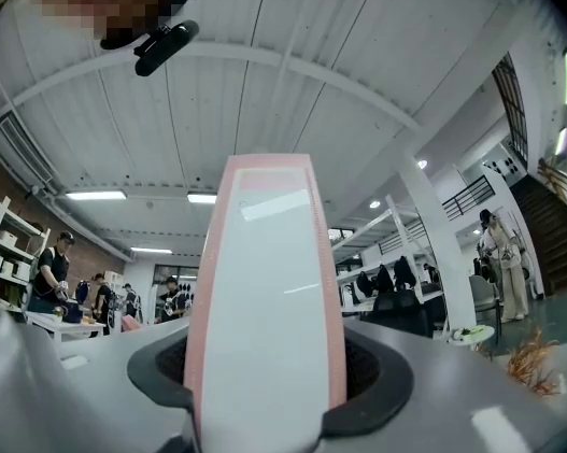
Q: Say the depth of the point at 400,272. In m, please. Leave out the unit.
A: 1.21
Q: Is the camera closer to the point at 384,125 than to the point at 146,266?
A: yep
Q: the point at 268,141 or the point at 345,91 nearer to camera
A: point at 345,91
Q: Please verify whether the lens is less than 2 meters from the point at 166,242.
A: nope
